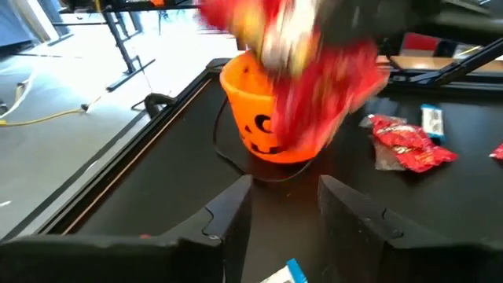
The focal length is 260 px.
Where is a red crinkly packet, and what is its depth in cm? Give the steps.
Position in the image: (421, 156)
Endpoints: (371, 116), (436, 165)
Size in pixels = √((436 − 371)² + (165 − 116)²) = 81 px
Real size ≈ 12.0 cm
Depth = focal length × real size / size in pixels = 260 × 12.0 / 81 = 38.5 cm
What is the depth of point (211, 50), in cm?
313.9
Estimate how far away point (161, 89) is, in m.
2.53
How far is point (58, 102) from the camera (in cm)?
252.7
